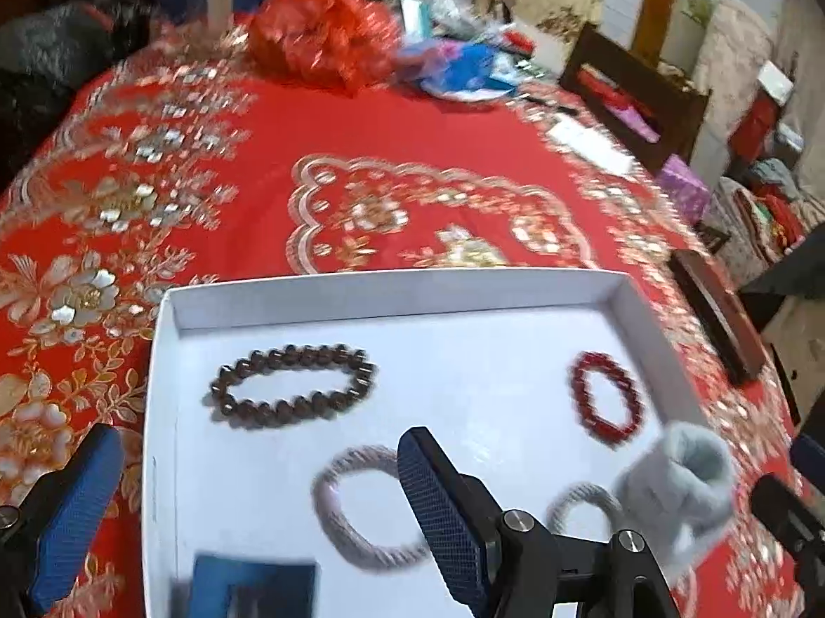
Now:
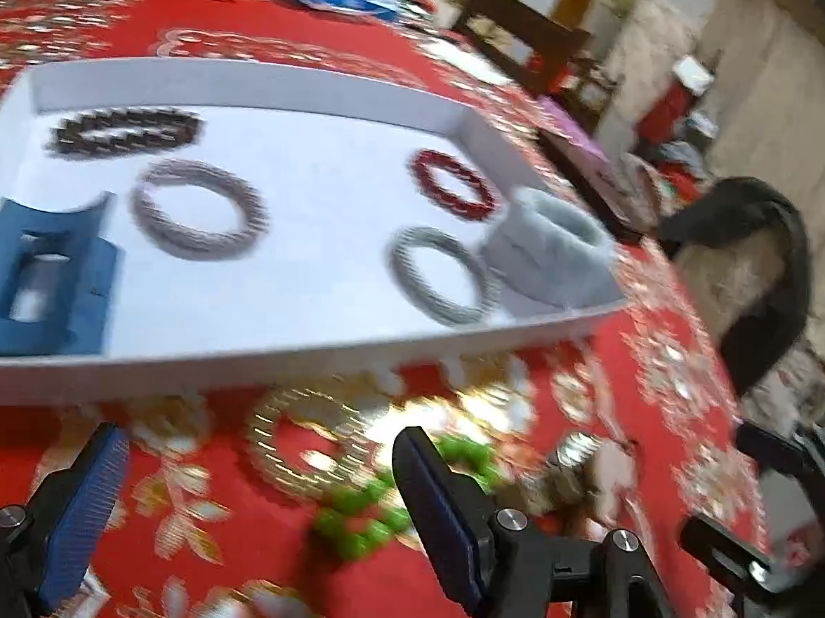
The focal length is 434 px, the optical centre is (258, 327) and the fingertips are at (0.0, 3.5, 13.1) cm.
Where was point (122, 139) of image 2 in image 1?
[289, 404]
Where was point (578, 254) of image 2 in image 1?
[705, 504]
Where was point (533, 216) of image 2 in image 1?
[677, 472]
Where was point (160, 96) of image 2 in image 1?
[315, 309]
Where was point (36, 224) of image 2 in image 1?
[233, 576]
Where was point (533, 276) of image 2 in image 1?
[661, 518]
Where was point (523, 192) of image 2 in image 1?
[672, 434]
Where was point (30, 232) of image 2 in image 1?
[231, 587]
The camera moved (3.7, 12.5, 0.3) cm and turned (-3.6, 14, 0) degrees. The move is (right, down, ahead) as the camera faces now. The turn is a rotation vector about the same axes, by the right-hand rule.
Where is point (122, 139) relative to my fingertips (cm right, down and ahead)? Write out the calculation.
In image 1: (289, 404)
Lens distortion: too large to triangulate
Depth ≈ 20.8 cm
Right of the camera ≈ -7.3 cm
Down from the camera ≈ -10.0 cm
From the fingertips = (right, down, depth) − fingertips = (-7.3, -10.0, 20.8) − (0.0, 3.5, 13.1) = (-7.3, -13.5, 7.7) cm
Between the fingers? no
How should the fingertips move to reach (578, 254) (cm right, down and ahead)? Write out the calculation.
In image 1: (705, 504)
Lens distortion: too large to triangulate
Depth ≈ 17.8 cm
Right of the camera ≈ 16.6 cm
Down from the camera ≈ -3.8 cm
From the fingertips = (right, down, depth) − fingertips = (16.6, -3.8, 17.8) − (0.0, 3.5, 13.1) = (16.6, -7.3, 4.7) cm
Between the fingers? no
